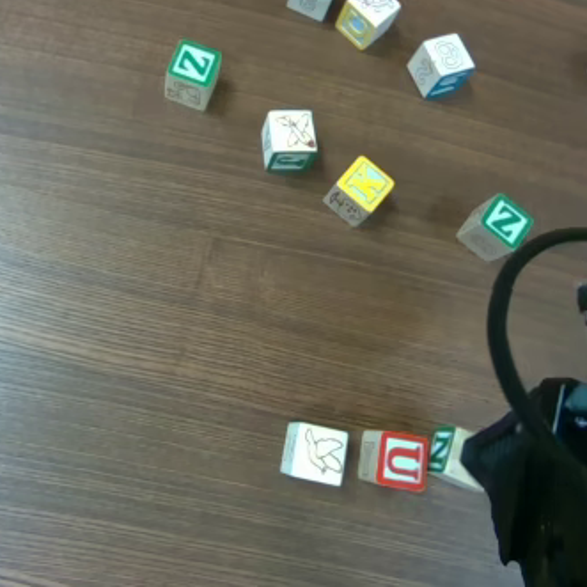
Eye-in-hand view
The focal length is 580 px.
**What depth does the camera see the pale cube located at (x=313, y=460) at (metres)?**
0.328m

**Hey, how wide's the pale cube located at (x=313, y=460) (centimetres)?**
3.4cm

